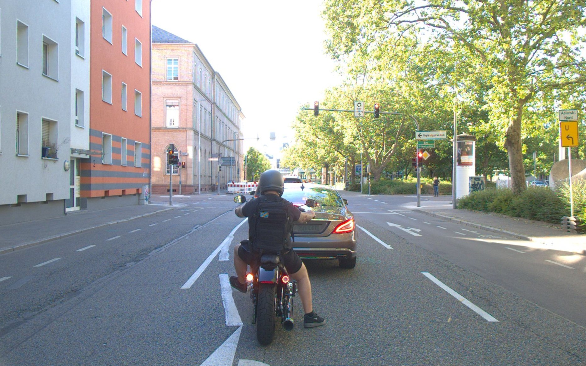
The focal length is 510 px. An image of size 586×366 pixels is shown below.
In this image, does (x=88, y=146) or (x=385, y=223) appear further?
(x=88, y=146)

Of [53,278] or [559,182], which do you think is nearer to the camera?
[53,278]

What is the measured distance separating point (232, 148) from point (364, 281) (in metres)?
71.7

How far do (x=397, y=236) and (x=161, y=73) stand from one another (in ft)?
128

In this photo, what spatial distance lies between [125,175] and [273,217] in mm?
23250

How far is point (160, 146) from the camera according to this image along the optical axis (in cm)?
4818

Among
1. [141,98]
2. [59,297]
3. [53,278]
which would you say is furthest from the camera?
[141,98]

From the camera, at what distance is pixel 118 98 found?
25.3 meters

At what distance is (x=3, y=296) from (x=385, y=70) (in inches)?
910

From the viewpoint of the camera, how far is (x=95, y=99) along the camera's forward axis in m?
22.3

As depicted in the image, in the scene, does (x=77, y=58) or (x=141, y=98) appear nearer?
(x=77, y=58)

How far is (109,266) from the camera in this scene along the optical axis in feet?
30.6

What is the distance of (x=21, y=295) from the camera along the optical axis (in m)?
6.97

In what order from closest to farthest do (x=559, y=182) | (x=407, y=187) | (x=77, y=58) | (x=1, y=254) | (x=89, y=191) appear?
(x=1, y=254) < (x=559, y=182) < (x=77, y=58) < (x=89, y=191) < (x=407, y=187)

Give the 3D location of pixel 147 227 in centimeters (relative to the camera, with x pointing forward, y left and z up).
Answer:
(1661, 474, -139)

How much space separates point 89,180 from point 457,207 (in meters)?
17.7

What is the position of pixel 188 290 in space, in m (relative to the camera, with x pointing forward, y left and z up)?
(7.23, 1.48, -1.45)

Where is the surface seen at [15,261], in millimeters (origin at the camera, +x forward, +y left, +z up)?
(10029, 5445, -1467)

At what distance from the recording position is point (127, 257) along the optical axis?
1044cm

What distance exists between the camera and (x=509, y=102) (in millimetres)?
20158

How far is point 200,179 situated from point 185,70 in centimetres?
996

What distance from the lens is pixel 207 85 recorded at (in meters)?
57.0

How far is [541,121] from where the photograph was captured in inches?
1037
